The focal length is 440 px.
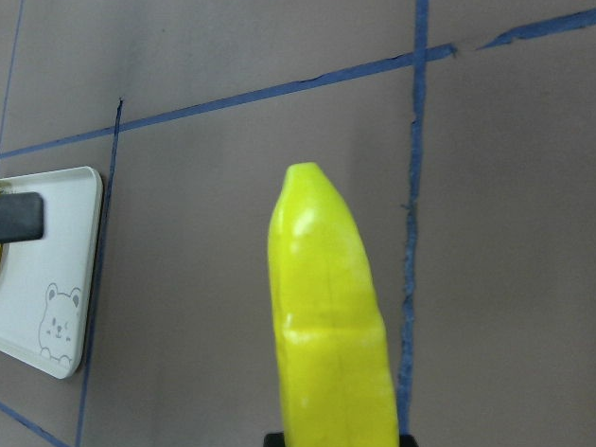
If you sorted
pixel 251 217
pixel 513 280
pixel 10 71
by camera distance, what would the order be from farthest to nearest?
1. pixel 10 71
2. pixel 251 217
3. pixel 513 280

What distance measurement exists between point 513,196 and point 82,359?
1.684ft

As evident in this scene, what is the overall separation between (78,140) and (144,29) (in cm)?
18.3

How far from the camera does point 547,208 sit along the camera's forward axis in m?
0.256

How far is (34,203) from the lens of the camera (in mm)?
329

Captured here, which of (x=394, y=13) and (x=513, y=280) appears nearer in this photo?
(x=513, y=280)

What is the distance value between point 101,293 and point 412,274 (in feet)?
1.295

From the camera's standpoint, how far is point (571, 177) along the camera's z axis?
25.0 centimetres

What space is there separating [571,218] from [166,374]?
37.8 centimetres

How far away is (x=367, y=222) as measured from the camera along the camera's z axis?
32.5cm

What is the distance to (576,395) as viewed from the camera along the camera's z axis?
9.29 inches

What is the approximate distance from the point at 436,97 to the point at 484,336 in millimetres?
163

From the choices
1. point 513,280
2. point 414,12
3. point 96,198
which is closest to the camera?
point 513,280

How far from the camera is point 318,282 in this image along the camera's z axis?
0.464ft

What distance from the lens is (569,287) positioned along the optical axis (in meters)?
0.245

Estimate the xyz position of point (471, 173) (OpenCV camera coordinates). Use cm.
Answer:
(11.3, -3.2, 28.4)

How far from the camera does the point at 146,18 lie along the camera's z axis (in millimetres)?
549

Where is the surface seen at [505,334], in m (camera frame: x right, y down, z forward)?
(0.124, 0.066, 0.261)

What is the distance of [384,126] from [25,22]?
31.52 inches

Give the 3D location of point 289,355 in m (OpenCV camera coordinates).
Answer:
(-0.003, 0.041, 0.136)

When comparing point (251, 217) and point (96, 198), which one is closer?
point (251, 217)

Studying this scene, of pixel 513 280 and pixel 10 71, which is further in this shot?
pixel 10 71

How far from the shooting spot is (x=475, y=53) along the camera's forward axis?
293 millimetres
